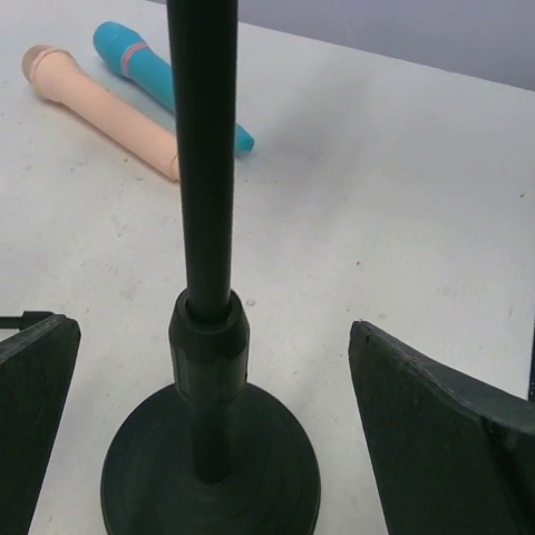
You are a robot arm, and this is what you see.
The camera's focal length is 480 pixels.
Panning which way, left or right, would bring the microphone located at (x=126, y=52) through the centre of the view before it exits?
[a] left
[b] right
[a]
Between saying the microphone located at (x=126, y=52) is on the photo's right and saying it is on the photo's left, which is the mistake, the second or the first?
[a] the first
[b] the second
[a]
